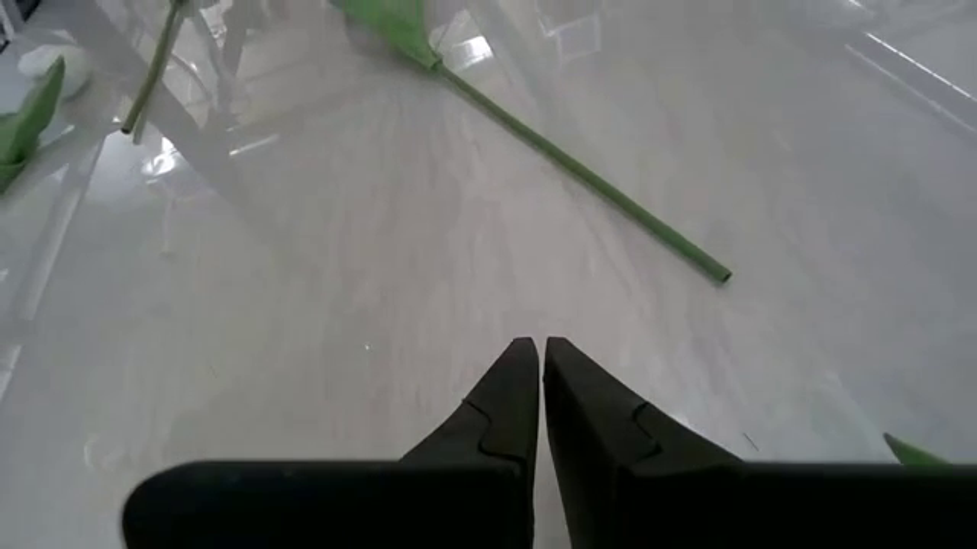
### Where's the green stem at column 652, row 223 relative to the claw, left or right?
Right.

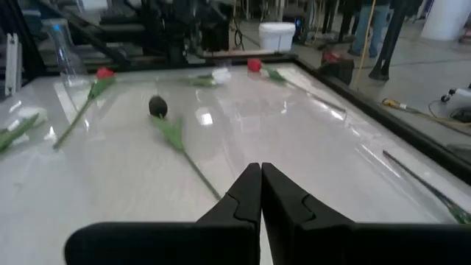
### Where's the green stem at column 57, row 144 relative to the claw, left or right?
Left.

